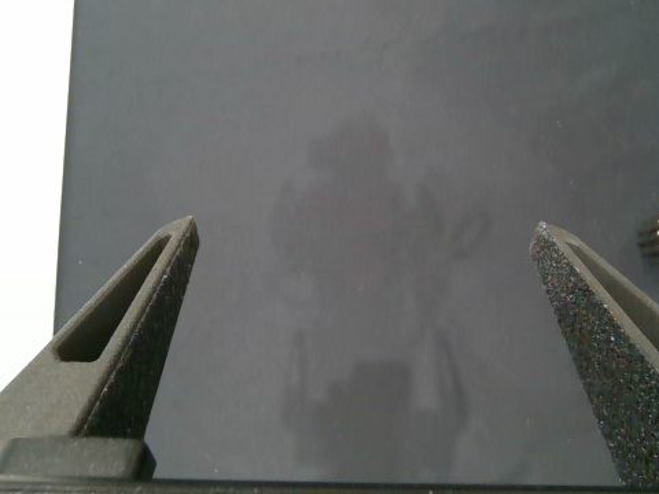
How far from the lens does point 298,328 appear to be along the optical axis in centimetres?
33.6

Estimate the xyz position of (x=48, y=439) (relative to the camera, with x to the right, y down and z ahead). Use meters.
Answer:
(-0.039, 0.027, 0.062)

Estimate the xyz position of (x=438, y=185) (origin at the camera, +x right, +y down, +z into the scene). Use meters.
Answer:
(0.085, -0.048, 0.349)

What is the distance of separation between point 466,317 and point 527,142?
0.483 feet

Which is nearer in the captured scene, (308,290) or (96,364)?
(96,364)

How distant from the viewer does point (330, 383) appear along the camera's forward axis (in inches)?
12.82

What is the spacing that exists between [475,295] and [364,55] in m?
0.22

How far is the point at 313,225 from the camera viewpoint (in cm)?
35.2

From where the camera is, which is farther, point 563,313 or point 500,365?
point 500,365

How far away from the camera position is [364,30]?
15.12 inches

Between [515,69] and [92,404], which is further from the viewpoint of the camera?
[515,69]

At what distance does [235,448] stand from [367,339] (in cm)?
12.4

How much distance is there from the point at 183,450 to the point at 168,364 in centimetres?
6.4

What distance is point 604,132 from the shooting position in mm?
345

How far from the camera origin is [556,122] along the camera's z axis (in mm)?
350

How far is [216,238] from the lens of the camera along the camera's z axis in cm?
35.7

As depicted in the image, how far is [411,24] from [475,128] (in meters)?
0.11

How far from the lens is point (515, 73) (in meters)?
0.36

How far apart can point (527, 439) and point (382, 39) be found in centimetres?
33.3

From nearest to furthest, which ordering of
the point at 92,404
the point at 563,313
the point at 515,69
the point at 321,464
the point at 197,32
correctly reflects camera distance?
the point at 92,404 < the point at 563,313 < the point at 321,464 < the point at 515,69 < the point at 197,32

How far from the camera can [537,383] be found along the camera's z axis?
0.31m

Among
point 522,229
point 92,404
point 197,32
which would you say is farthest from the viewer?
point 197,32

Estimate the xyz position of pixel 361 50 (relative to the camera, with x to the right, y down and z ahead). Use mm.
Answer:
(28, -169, 380)
